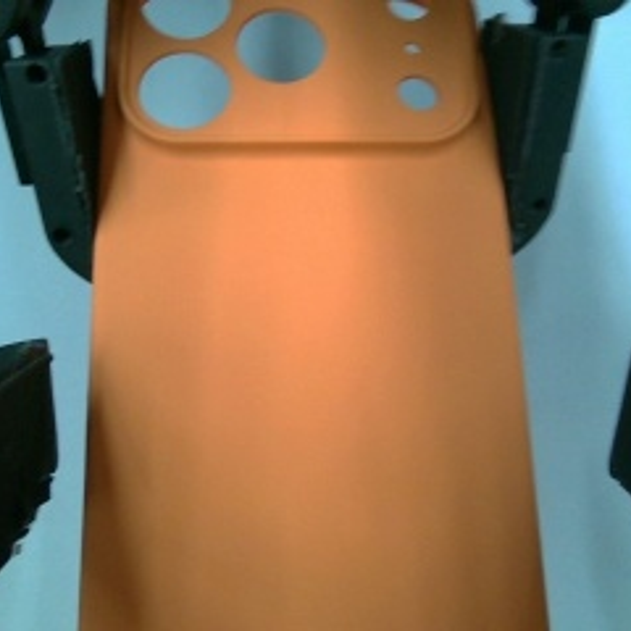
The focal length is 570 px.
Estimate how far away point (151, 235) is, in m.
0.09
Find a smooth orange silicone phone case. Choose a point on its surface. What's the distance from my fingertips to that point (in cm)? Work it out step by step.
Where the fingertips would meet: at (321, 348), depth ≈ 11.2 cm
Smooth orange silicone phone case: at (311, 495), depth ≈ 8.1 cm
Ahead = object depth − fingertip depth = 8.1 − 11.2 = -3.1 cm
Right of the fingertips ≈ -0.4 cm
Down from the fingertips ≈ 1.9 cm
Distance = √(ahead² + right² + down²) = √((-3.1)² + (-0.4)² + 1.9²) = 3.7 cm
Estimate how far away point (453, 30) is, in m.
0.11
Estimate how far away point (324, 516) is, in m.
0.08
